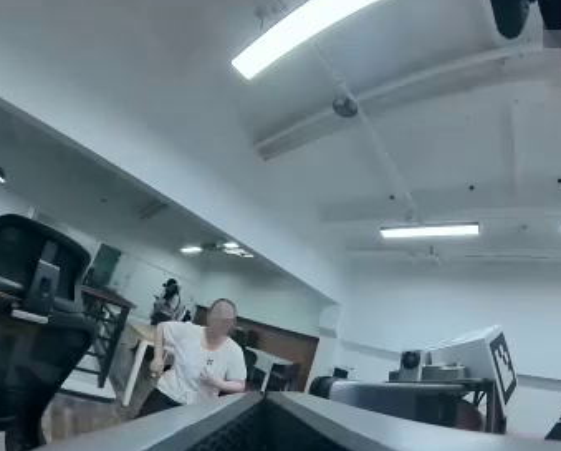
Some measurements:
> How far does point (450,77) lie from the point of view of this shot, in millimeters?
Depth: 1790 millimeters.
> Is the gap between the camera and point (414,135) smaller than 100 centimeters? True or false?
false
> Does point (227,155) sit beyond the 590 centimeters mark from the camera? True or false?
false
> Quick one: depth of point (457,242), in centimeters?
333.9 centimeters from the camera.
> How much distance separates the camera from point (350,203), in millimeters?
It's 3882 millimeters away.
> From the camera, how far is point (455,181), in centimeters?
Looks like 277.6 centimeters.
